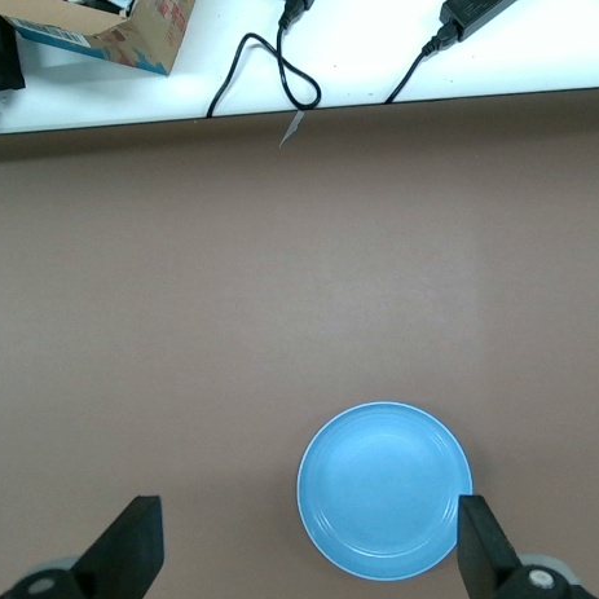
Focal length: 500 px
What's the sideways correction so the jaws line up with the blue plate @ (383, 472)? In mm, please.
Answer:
Should be 57 mm to the right.
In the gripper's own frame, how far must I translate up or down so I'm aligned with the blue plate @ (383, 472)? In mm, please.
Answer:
You'd move 157 mm down.
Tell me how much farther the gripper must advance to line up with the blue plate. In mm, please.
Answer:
Something like 409 mm.
